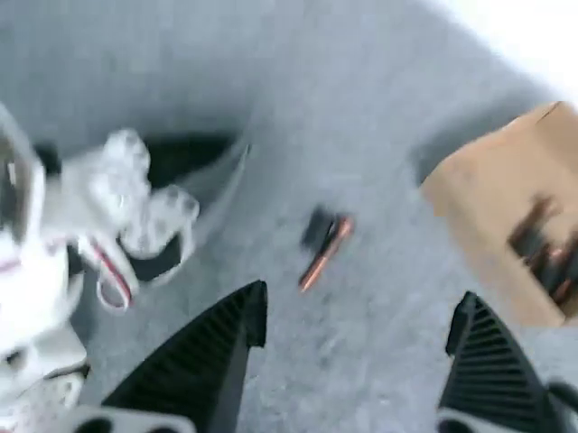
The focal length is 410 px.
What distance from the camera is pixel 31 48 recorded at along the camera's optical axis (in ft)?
1.329

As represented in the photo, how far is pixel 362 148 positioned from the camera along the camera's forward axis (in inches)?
15.44

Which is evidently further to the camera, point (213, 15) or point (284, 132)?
point (213, 15)

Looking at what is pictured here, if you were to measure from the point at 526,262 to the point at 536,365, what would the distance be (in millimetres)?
84

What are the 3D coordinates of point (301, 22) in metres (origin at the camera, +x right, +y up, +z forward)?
(0.002, 0.212, 0.444)

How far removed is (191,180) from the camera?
365mm

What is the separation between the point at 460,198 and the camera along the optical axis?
1.098 feet

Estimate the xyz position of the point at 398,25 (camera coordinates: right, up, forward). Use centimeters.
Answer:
(11.0, 21.2, 45.3)

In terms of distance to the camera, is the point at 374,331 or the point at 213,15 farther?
the point at 213,15

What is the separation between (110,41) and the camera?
416 mm

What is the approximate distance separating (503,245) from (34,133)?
1.357ft

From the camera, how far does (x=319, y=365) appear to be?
31.9 cm

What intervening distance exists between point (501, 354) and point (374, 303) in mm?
252

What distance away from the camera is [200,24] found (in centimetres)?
43.2

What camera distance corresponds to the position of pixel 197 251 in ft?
1.127

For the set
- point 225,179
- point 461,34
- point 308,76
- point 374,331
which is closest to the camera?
point 374,331

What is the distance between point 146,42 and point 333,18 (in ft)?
0.657

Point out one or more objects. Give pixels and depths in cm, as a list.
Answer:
- copper bolt (318, 265): 34.1 cm
- black sleeve (316, 228): 35.8 cm
